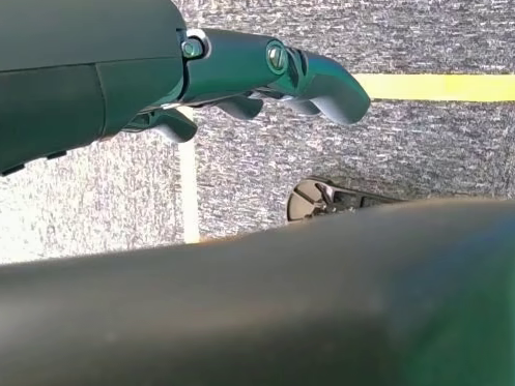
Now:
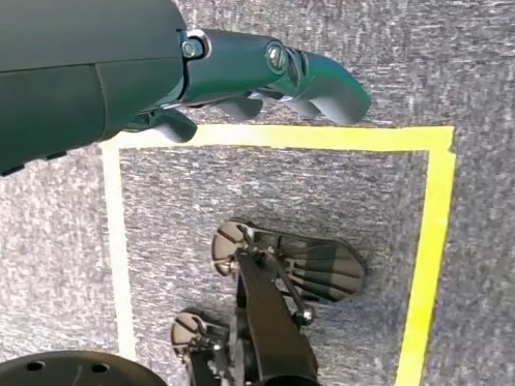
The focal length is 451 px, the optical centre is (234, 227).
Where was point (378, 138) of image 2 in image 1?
[486, 86]
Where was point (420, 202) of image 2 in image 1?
out of view
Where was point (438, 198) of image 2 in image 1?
out of view
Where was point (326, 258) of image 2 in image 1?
hidden
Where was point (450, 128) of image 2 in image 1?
out of view
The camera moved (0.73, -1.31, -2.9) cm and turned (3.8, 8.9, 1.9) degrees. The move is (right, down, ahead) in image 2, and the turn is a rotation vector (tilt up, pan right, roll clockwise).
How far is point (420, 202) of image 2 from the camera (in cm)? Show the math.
Match in image 1: out of view, so can't triangulate
Depth: about 48.1 cm
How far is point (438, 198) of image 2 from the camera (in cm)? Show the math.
Match in image 1: out of view, so can't triangulate
Depth: about 47.5 cm
